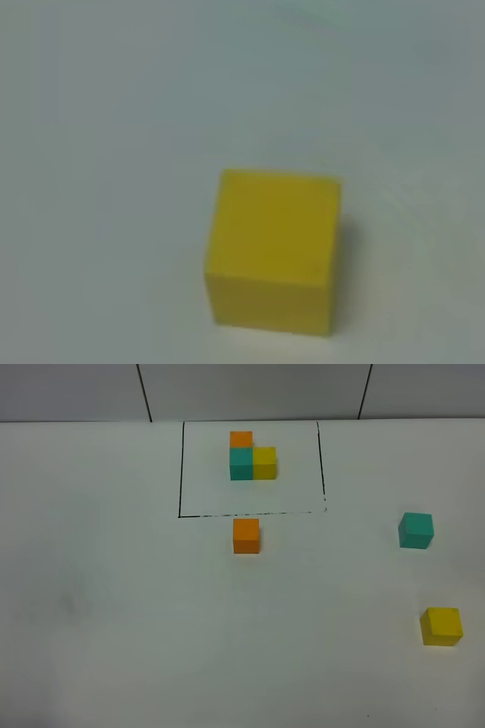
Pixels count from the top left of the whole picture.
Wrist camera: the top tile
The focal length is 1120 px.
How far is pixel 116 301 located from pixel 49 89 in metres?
0.092

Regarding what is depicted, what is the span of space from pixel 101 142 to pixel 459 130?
12.5 centimetres

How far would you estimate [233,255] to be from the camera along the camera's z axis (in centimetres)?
32.3

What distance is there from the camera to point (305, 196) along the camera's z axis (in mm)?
331

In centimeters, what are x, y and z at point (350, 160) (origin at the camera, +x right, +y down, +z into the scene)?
(3.7, -0.7, 38.1)

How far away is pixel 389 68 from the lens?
0.403 meters

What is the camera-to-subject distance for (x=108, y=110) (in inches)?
15.75

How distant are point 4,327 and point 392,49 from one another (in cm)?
16.9

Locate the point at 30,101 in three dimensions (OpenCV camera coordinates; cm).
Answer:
(-7.7, -2.9, 40.5)

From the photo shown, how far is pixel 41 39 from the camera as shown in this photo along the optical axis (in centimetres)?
42.2

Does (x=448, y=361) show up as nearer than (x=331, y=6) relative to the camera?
Yes

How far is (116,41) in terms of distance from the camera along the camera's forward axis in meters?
0.419

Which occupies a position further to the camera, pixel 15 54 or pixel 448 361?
pixel 15 54

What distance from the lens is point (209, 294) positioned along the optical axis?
0.335m

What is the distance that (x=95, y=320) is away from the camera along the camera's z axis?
1.161 feet

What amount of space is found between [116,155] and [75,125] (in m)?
0.021

